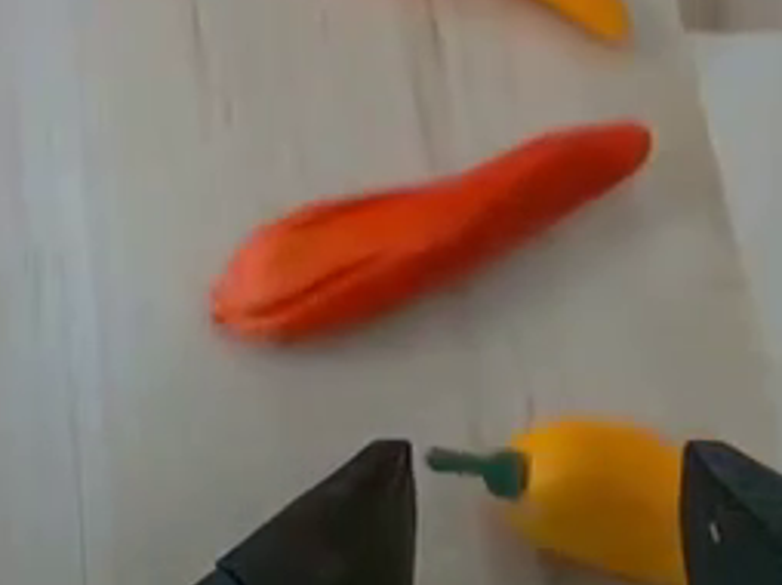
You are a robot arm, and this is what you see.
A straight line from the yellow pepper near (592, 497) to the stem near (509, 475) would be 1.0 cm long.
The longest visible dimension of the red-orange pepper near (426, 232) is 5.9 cm.
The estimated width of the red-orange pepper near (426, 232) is 1.3 cm.
